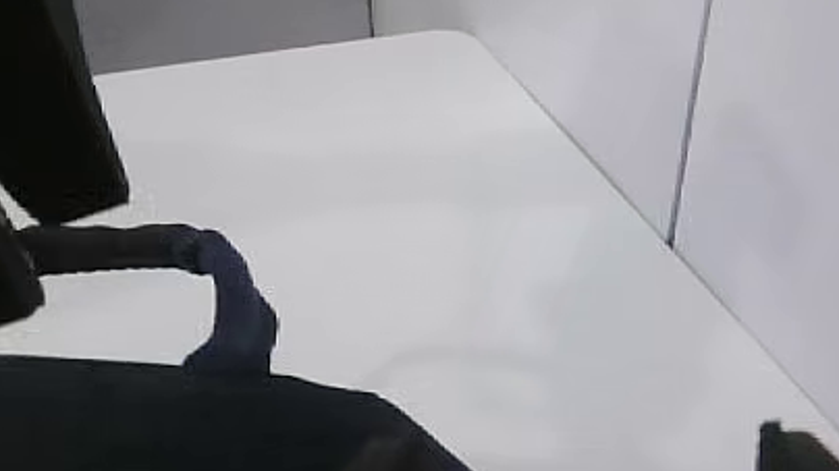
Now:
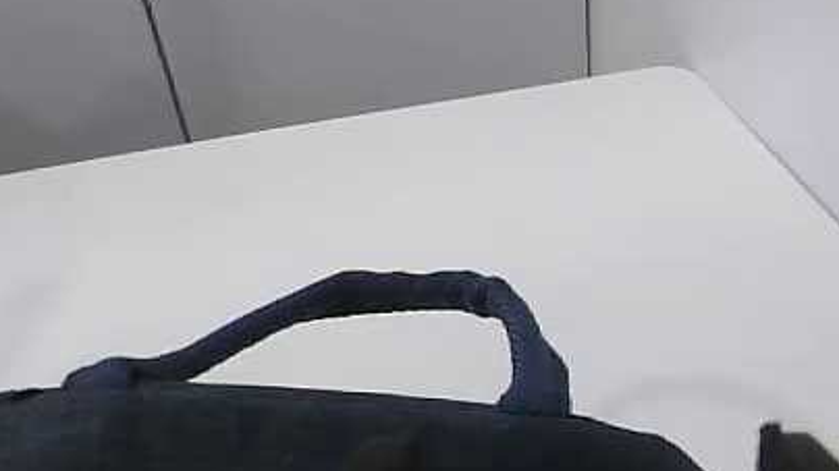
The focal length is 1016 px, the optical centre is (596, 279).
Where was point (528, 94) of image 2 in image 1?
[296, 54]
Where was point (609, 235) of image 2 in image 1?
[380, 199]
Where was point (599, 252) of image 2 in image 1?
[368, 217]
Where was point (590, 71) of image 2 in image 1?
[373, 35]
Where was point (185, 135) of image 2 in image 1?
out of view
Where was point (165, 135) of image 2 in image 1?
out of view
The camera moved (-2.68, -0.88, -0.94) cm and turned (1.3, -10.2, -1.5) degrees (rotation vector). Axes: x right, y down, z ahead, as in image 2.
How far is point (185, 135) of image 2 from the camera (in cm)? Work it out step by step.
Match in image 1: out of view, so can't triangulate
Depth ≈ 102.6 cm
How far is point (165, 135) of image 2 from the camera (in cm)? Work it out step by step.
Match in image 1: out of view, so can't triangulate
Depth ≈ 101.9 cm
